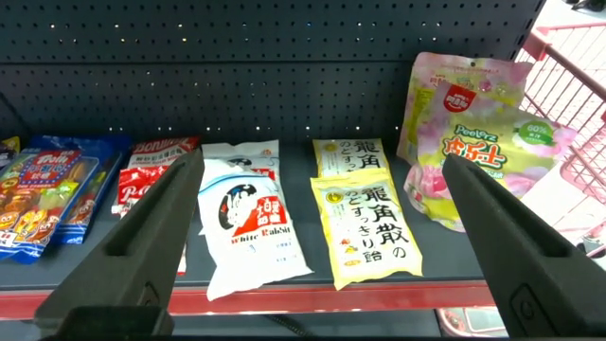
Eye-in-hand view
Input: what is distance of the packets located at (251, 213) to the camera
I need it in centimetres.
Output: 35.8 centimetres
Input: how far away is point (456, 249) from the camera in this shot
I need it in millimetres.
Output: 381 millimetres
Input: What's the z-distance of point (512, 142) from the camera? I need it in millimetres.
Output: 315 millimetres
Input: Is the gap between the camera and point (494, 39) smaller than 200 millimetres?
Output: no
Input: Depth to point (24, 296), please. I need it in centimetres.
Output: 34.5 centimetres
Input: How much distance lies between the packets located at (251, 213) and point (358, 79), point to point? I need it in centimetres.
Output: 23.4 centimetres
